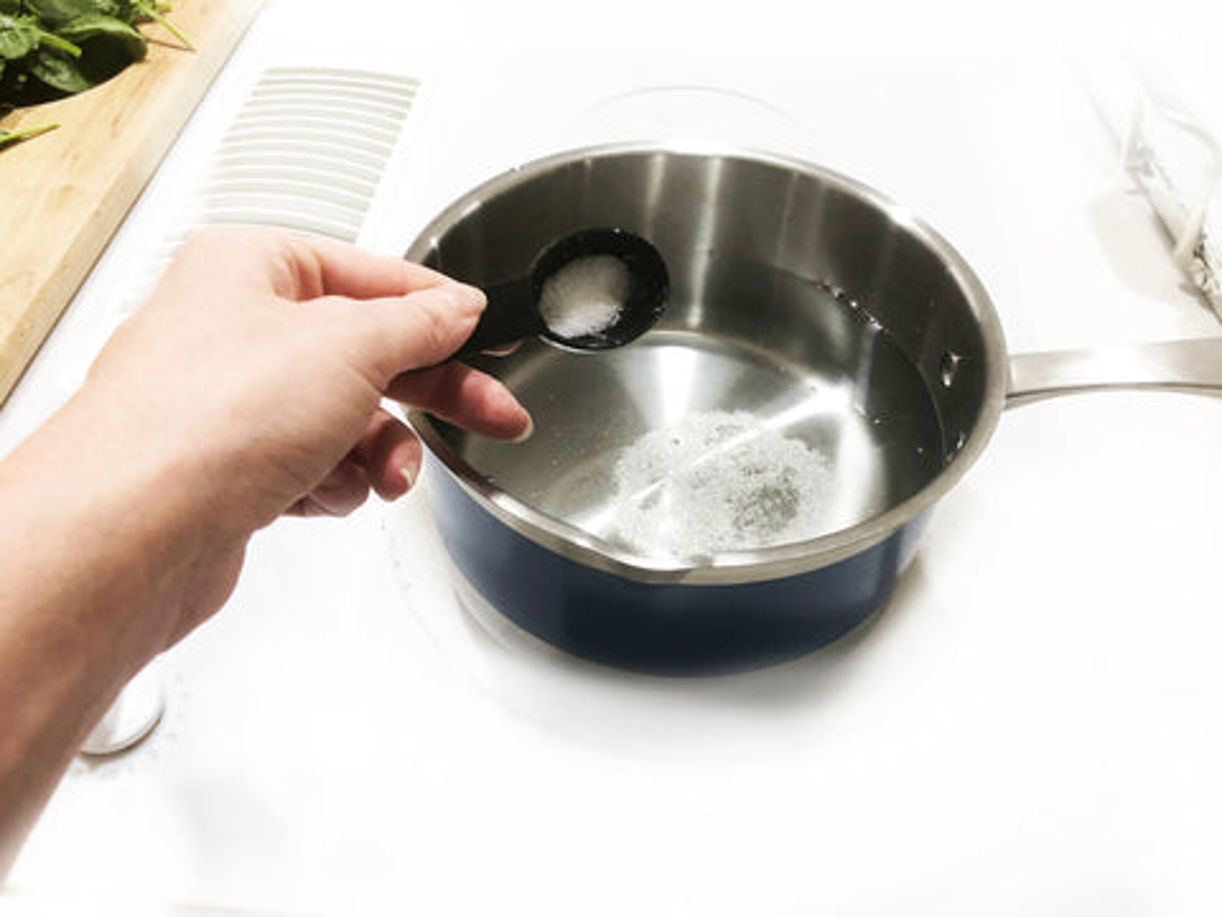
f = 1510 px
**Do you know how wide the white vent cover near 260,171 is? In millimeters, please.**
Looks like 74 millimeters.

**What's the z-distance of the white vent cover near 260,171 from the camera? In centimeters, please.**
56.1 centimeters.

